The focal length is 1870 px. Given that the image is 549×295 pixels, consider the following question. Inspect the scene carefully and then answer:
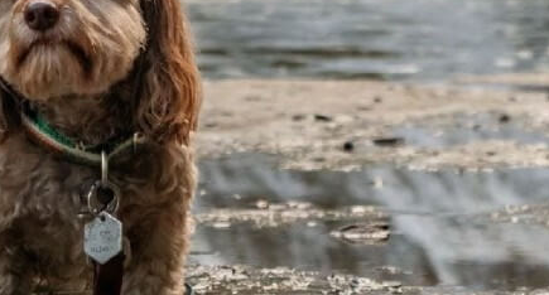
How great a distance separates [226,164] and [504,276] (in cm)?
273

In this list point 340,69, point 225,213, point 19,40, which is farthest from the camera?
point 340,69

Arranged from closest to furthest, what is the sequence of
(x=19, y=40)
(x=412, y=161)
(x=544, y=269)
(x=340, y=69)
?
(x=19, y=40) → (x=544, y=269) → (x=412, y=161) → (x=340, y=69)

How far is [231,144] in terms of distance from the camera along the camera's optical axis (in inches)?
357

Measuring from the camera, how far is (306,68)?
44.7ft

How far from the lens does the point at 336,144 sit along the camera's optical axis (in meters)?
9.04

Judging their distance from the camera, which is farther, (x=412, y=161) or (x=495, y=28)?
(x=495, y=28)

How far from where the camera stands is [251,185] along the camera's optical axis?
25.3 feet

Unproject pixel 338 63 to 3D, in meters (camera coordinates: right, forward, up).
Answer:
(0.49, 14.09, 0.63)

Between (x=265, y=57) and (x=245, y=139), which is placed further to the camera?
(x=265, y=57)

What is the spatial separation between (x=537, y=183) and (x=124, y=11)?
3.63m

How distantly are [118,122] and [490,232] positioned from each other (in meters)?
2.21

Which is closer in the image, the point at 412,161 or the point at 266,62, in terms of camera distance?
the point at 412,161

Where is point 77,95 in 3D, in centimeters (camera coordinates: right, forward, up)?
(-48, 458, 13)

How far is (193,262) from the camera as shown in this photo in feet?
19.8

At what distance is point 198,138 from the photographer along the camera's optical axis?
30.7ft

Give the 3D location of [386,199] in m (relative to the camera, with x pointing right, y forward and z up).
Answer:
(0.44, 7.38, -0.21)

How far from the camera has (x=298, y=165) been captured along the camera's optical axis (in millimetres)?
8325

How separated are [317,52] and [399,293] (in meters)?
9.73

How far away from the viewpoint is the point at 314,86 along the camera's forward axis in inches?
473

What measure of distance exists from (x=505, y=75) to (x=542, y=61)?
123cm

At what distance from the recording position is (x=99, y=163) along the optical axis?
4.67 meters

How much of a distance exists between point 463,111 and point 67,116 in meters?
6.01
